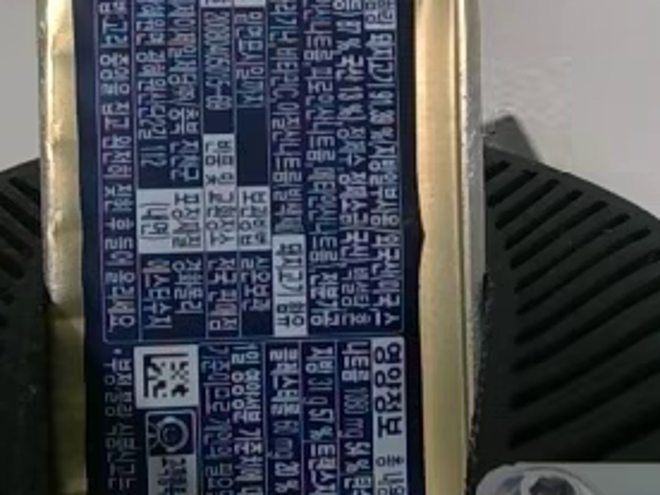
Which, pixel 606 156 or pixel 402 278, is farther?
pixel 606 156

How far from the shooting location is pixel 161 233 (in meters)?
0.094

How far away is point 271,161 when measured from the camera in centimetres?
9.4

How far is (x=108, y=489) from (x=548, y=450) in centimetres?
4.5

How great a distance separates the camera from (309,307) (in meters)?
0.095

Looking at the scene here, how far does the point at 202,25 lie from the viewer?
93 millimetres

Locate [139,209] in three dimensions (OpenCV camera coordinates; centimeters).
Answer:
(-1.9, -0.4, 9.3)

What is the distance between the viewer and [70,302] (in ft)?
0.308

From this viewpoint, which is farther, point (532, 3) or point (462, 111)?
point (532, 3)

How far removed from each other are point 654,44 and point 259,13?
303 millimetres

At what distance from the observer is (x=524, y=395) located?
0.269 ft

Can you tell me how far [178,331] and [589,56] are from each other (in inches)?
11.40

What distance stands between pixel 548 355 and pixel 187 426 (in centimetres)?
3.6

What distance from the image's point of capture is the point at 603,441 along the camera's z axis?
0.077m

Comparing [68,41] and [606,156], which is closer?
[68,41]

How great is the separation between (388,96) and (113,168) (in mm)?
28

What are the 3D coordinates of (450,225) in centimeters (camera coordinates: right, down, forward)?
(1.2, -0.2, 9.5)

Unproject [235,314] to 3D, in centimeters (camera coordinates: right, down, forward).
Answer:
(-0.9, 0.7, 9.5)

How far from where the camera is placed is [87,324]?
94mm

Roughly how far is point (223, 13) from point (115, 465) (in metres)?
0.046

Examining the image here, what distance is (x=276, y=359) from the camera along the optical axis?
9.5 cm
